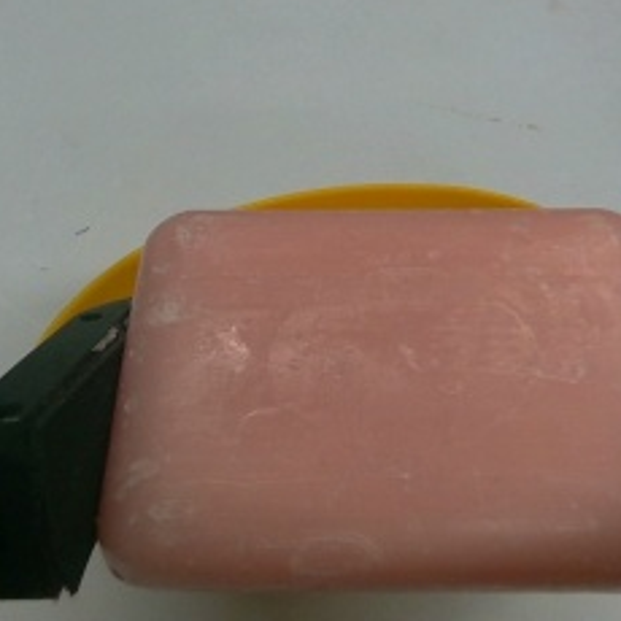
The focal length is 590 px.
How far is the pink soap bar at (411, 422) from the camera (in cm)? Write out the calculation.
True size ≈ 4.9 cm
Endpoints: (411, 211), (411, 587)
Size in the image = 587 − 211 = 376 px
Distance from the camera = focal length × true size / size in the image = 590 × 4.9 / 376 = 7.7 cm
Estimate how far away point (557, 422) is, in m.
0.070
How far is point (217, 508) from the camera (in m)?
0.067
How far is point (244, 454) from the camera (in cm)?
6.9
